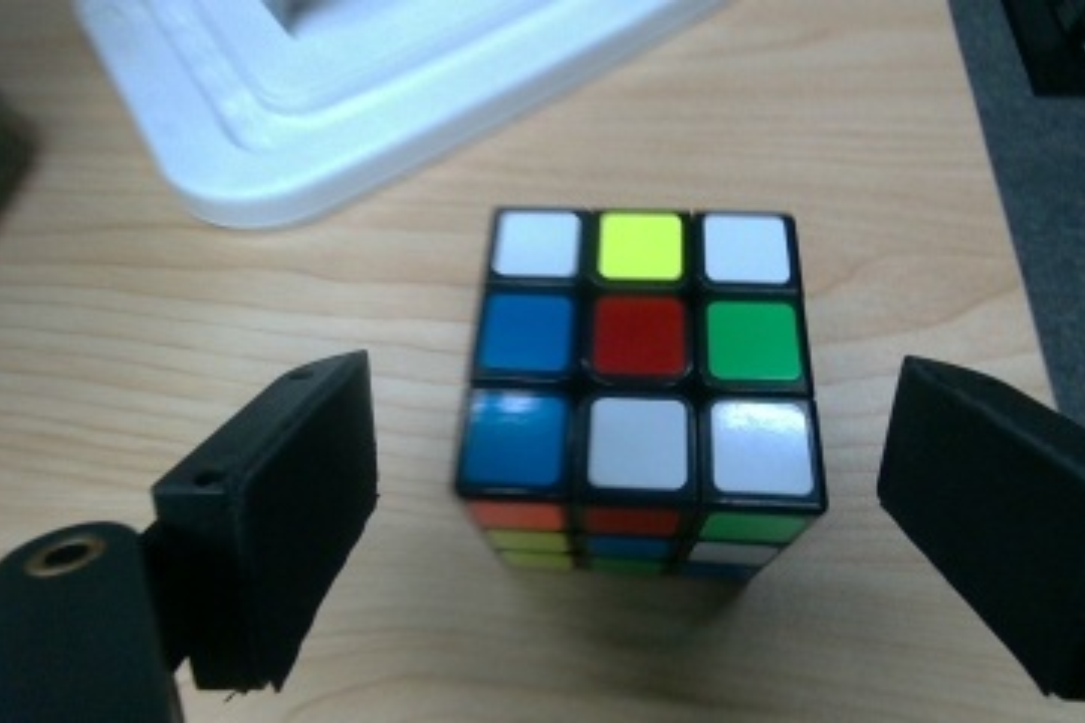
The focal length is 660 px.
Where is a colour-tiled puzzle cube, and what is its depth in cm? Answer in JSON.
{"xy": [640, 453], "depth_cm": 10.0}
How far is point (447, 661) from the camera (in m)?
0.139
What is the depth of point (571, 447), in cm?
10.1
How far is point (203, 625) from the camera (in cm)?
6.7
